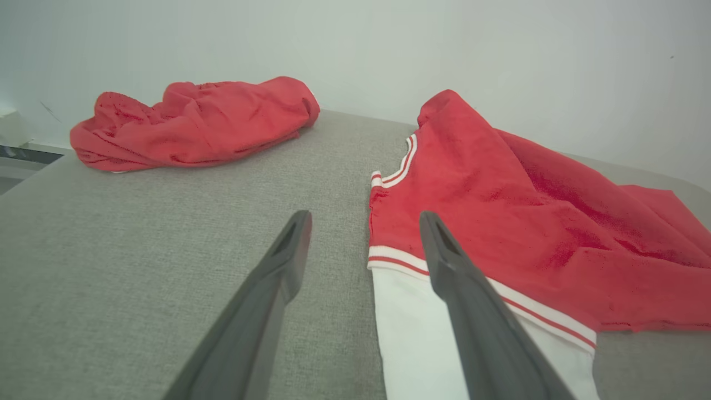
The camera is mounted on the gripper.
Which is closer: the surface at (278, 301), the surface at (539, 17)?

the surface at (278, 301)

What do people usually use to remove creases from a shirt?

A clothes iron

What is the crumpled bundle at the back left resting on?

The crumpled red bundle is resting on the grey surface.

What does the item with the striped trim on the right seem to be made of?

It seems to be made of soft fabric.

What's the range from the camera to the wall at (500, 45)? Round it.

54 cm

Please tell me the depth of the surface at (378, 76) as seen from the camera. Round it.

58 cm

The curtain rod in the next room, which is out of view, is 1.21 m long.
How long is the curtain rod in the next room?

1.21 m

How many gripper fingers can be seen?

Two

